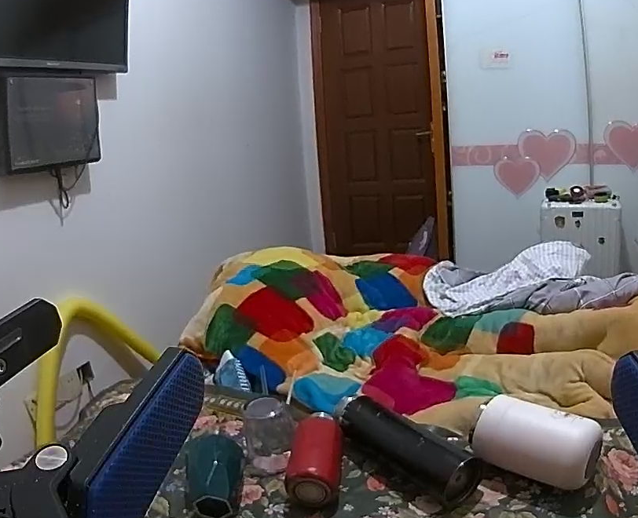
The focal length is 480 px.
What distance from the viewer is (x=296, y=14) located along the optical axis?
2.973 meters

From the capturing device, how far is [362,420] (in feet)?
1.844

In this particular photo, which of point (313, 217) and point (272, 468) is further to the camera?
point (313, 217)

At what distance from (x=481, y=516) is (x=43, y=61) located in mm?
1551

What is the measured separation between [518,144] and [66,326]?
2.052 meters

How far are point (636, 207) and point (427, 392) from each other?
1761 millimetres

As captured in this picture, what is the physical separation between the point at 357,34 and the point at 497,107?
1.208 metres

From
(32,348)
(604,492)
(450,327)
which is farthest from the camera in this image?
(450,327)

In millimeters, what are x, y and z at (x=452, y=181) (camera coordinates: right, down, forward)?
(650, -379, 2304)

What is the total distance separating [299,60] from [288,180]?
32.44 inches

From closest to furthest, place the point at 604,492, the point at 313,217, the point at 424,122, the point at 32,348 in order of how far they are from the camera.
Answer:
the point at 32,348 < the point at 604,492 < the point at 424,122 < the point at 313,217

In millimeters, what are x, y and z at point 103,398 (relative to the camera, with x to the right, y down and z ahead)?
(-440, 281, 884)

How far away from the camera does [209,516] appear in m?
0.487

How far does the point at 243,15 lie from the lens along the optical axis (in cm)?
242.1

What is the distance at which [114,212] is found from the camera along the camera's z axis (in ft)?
5.557

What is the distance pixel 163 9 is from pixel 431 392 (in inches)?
72.68

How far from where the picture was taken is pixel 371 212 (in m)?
3.127

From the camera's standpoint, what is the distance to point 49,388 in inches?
51.50

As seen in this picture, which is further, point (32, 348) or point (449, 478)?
point (449, 478)

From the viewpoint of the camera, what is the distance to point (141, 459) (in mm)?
95

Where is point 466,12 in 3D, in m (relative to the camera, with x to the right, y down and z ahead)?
(0.681, -1.190, 2.053)

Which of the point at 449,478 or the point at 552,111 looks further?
the point at 552,111

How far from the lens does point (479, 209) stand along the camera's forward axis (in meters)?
2.281
